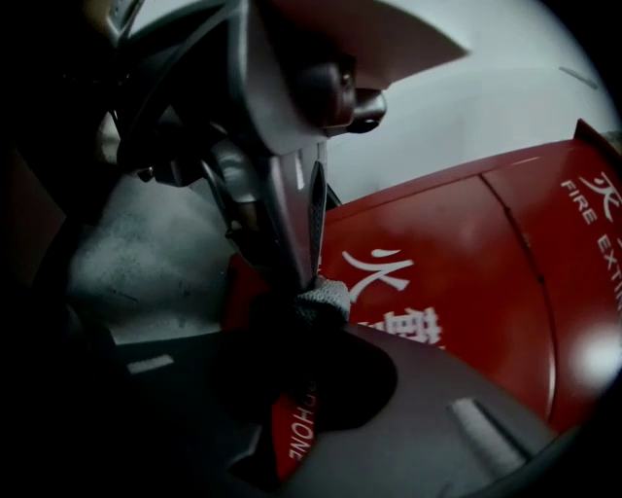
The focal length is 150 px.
point (442, 197) depth estimate (cm)	8.6
dist point (355, 292) to point (382, 250) (cm)	3.6
point (389, 326) ↔ point (421, 163) distance (cm)	37.8
deeper of point (389, 326) and point (382, 250)	point (382, 250)
